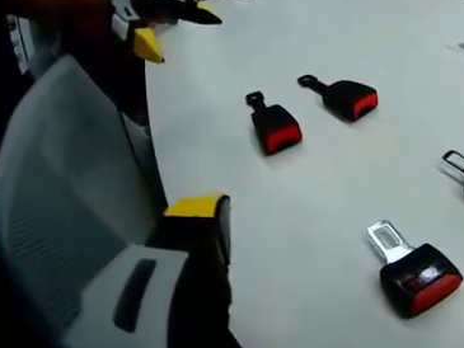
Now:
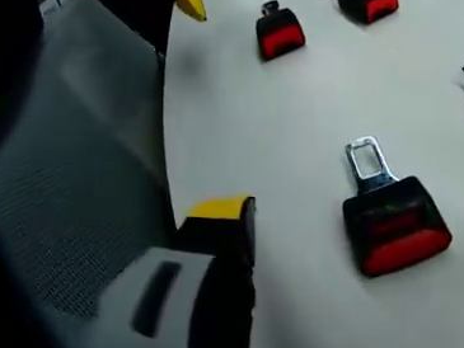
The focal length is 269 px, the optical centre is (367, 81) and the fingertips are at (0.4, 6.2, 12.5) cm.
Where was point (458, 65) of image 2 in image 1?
[438, 155]
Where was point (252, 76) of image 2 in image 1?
[259, 171]
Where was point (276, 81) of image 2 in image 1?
[283, 177]
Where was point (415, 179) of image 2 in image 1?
[428, 245]
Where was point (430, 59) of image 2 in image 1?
[411, 150]
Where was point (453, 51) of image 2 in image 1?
[429, 142]
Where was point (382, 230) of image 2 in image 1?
[417, 282]
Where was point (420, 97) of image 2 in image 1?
[411, 183]
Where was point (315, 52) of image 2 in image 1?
[311, 148]
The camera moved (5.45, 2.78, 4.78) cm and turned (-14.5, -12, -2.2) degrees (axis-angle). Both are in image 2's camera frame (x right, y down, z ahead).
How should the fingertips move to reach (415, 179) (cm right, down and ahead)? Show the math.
Same point in image 1: (428, 245)
Lens distortion: too large to triangulate
Estimated depth ≈ 13.8 cm
Right of the camera ≈ 2.6 cm
Down from the camera ≈ 5.4 cm
From the fingertips = (right, down, depth) − fingertips = (2.6, 5.4, 13.8) − (0.4, 6.2, 12.5) = (2.2, -0.8, 1.3) cm
Between the fingers? maybe
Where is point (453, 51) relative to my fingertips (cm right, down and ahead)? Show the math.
Same point in image 1: (429, 142)
Lens distortion: small
Corrected for the turn = (429, 142) rotated by (14.5, 12, 2.2) degrees = (489, 78)
Shift in x = 489 − 453 = 36 px
Pixels from centre = 489 − 367 = 122 px
Depth = (focal length × move right − pixels from centre × move ahead) ÷ shift = (269 × 5.45 − 122 × 4.78) ÷ 36 = (1466.05 − 583.16) ÷ 36 = 882.89 ÷ 36 = 24.5 cm
Right of the camera ≈ 8.2 cm
Down from the camera ≈ -2.9 cm
From the fingertips = (right, down, depth) − fingertips = (8.2, -2.9, 24.5) − (0.4, 6.2, 12.5) = (7.8, -9.1, 12.0) cm
Between the fingers? no
